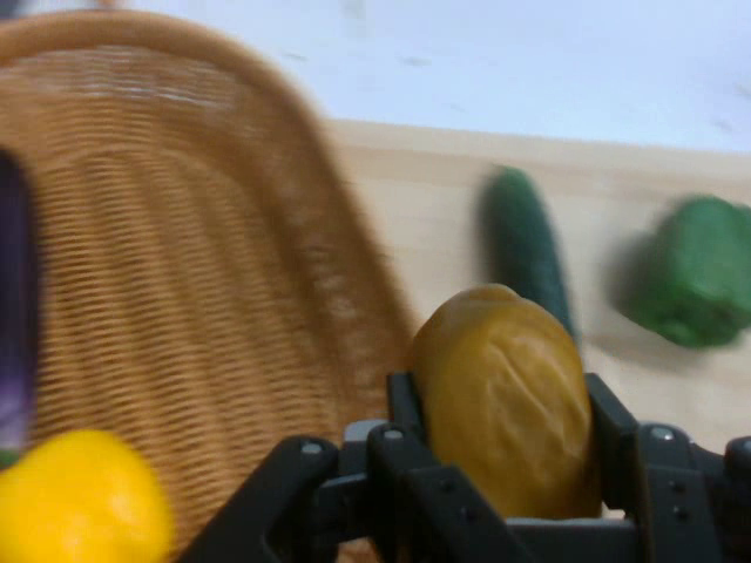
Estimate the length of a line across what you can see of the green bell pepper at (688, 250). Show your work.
Actual span: about 8.9 cm
Edges: (688, 198), (688, 346)
Apparent span = 346 - 198 = 148 px
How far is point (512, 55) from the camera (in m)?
0.502
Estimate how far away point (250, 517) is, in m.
0.110
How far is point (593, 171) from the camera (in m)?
0.472
